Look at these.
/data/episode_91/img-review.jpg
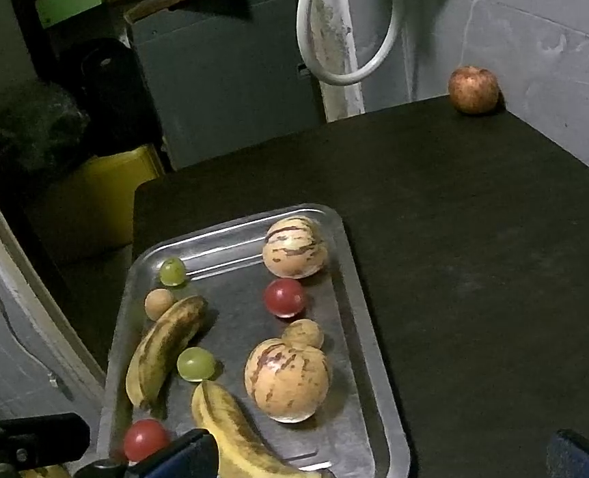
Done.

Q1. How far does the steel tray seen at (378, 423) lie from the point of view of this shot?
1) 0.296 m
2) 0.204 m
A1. 1)

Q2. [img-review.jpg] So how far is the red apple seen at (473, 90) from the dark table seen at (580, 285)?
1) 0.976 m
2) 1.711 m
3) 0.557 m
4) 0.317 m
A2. 4)

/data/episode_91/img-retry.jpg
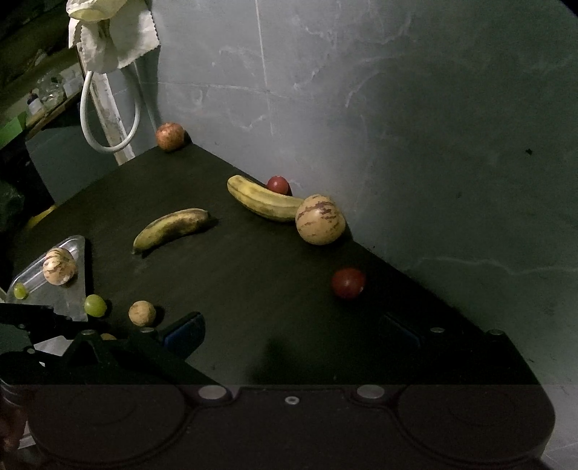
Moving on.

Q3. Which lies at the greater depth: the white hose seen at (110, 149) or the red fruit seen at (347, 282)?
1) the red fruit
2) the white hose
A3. 2)

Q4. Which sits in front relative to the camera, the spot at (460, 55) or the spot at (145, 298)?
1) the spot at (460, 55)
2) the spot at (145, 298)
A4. 1)

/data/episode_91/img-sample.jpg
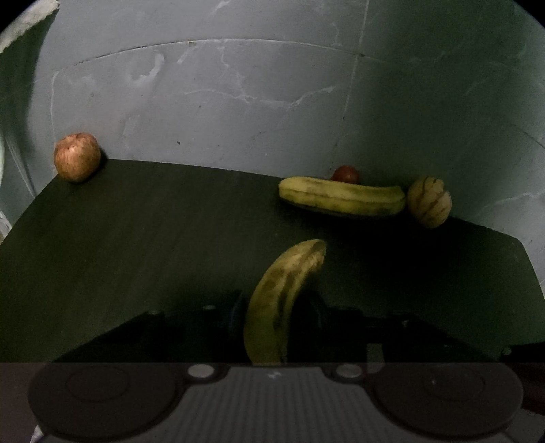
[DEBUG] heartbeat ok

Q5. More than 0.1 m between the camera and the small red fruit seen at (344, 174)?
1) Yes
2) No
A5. 1)

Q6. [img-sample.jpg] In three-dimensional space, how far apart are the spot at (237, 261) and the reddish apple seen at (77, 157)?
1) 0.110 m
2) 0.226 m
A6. 2)

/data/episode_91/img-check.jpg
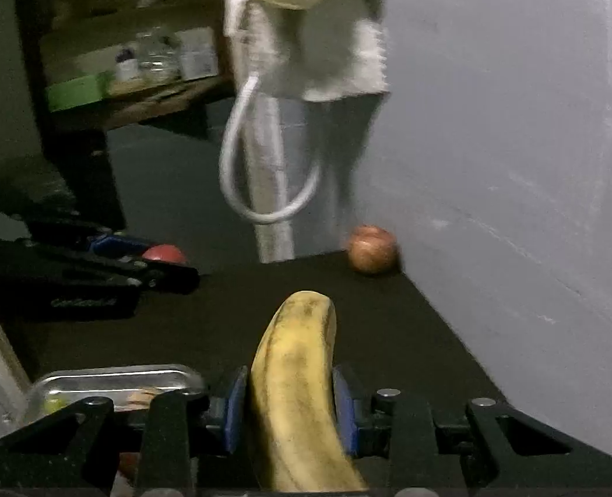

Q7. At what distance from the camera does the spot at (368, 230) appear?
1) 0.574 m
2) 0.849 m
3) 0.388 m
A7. 1)

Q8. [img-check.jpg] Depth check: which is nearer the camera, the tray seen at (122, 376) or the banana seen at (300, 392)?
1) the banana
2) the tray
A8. 1)

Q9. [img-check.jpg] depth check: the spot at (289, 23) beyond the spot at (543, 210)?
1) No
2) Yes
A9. 2)

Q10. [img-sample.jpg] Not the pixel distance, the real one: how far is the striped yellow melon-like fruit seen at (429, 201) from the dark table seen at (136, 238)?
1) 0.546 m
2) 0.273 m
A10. 2)

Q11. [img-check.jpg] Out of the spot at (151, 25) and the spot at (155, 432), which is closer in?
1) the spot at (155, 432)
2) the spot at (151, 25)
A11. 1)

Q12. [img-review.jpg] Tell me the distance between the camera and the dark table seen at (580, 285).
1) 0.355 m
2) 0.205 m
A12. 1)

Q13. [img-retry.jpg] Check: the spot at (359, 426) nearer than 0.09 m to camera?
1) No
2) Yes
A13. 2)

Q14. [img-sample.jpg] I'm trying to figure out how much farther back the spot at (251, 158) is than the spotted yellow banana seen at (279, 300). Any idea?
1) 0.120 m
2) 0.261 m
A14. 1)

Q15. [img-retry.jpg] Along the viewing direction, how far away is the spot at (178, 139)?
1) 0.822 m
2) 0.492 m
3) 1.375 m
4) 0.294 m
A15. 2)

